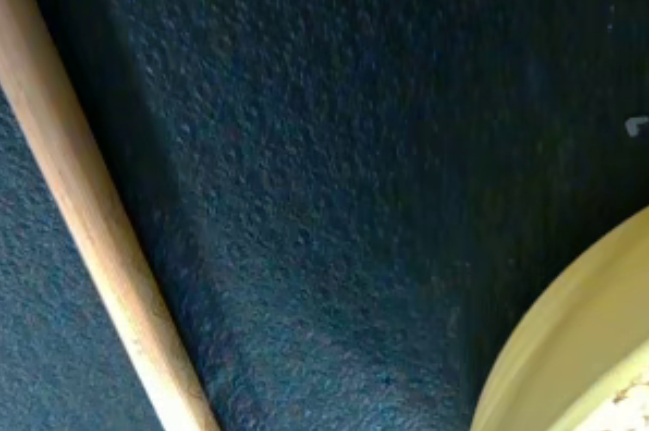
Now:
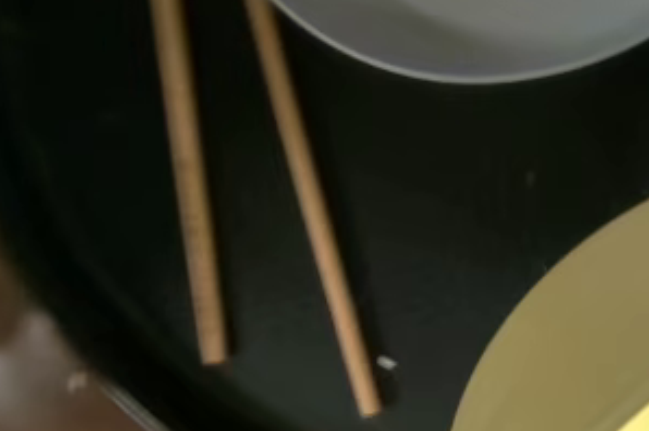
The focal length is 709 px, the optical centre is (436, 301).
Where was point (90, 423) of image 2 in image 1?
out of view
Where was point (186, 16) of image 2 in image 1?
out of view
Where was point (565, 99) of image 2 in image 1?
out of view
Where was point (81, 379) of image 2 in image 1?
out of view
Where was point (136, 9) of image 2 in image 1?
out of view
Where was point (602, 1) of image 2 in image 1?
out of view
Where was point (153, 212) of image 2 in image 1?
out of view
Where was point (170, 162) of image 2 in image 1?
out of view
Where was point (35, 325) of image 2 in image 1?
out of view
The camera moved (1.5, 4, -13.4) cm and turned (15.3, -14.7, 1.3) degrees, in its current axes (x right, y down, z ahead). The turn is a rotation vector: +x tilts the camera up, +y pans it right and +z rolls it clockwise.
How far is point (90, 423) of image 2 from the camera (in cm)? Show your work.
Match in image 1: out of view, so can't triangulate
Depth ≈ 29.1 cm
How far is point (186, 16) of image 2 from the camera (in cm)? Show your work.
Match in image 1: out of view, so can't triangulate
Depth ≈ 23.9 cm
